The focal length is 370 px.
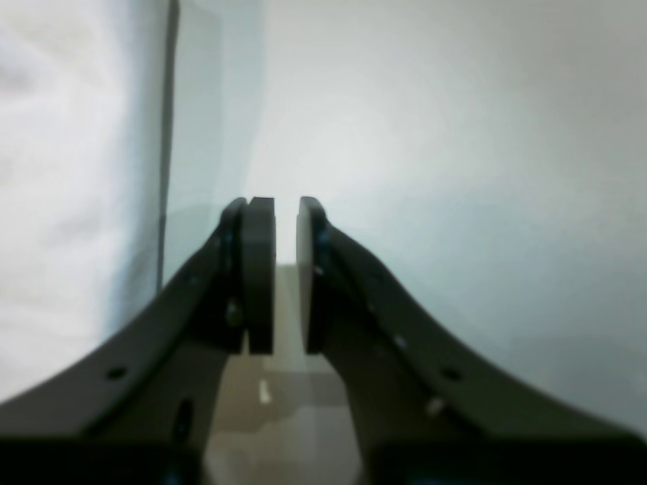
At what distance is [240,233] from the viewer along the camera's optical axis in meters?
0.090

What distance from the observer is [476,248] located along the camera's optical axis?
13.0 cm

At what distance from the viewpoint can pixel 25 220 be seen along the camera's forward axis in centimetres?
12.3

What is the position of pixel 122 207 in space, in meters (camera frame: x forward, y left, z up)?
(0.120, 0.067, 0.012)

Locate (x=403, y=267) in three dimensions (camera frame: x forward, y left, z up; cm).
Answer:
(13.0, -2.8, -0.9)

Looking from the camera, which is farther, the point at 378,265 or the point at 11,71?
the point at 11,71

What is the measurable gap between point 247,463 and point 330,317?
0.272ft

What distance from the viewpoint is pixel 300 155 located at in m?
0.127

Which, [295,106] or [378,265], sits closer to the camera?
[378,265]

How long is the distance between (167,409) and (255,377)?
74 millimetres

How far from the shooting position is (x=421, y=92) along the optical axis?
4.95 inches

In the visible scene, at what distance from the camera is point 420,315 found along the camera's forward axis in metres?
0.070

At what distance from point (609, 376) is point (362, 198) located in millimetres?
107

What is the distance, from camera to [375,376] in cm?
7.1

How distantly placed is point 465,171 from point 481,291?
42mm

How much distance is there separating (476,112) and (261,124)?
0.073 meters

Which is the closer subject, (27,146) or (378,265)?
(378,265)

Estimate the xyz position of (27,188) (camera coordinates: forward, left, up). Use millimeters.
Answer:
(122, 102, 19)

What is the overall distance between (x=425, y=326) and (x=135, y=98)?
11.4 cm

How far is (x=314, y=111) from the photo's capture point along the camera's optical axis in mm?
126

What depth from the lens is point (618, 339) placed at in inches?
5.21
